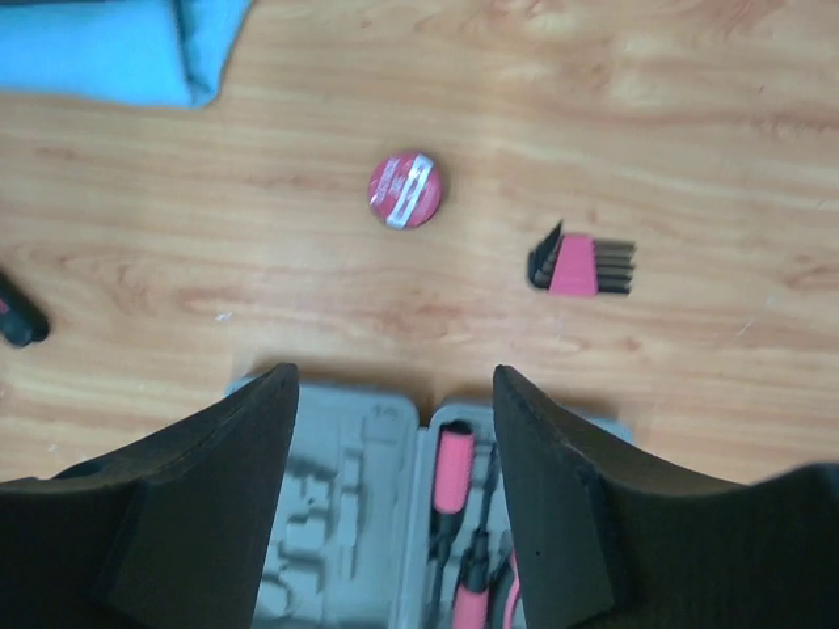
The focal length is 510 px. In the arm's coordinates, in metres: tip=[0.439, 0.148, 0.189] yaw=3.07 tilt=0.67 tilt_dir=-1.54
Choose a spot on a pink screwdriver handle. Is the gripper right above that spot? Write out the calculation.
Pink screwdriver handle: pixel (455, 455)
Spot straight below the gripper: (426, 287)
Offset right in the picture ≈ 0.019 m
Offset up in the picture ≈ -0.102 m
Picture right, in the arm's axes = (cos(yaw), sin(yaw)) = (cos(3.07), sin(3.07)) = (-0.997, 0.072)
Picture up, in the arm's axes = (-sin(yaw), cos(yaw)) = (-0.072, -0.997)
Move = offset right × picture right + offset up × picture up = 0.019 × (-0.997, 0.072) + (-0.102) × (-0.072, -0.997) = (-0.012, 0.103) m
Target = tip + move = (0.439, 0.148) + (-0.012, 0.103) = (0.427, 0.251) m
Length of the move = √((-0.012)² + 0.103²) = 0.104 m
Lined up (within 0.02 m)? 0.104 ≥ 0.02, so no
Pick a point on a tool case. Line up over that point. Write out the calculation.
Tool case: pixel (348, 562)
Spot straight below the gripper: (426, 287)
Offset right in the picture ≈ -0.053 m
Offset up in the picture ≈ -0.195 m
Picture right, in the arm's axes = (cos(yaw), sin(yaw)) = (cos(3.07), sin(3.07)) = (-0.997, 0.072)
Picture up, in the arm's axes = (-sin(yaw), cos(yaw)) = (-0.072, -0.997)
Move = offset right × picture right + offset up × picture up = -0.053 × (-0.997, 0.072) + (-0.195) × (-0.072, -0.997) = (0.067, 0.191) m
Target = tip + move = (0.439, 0.148) + (0.067, 0.191) = (0.506, 0.339) m
Length of the move = √(0.067² + 0.191²) = 0.202 m
Lined up before the move (within 0.02 m)? 0.202 ≥ 0.02, so no
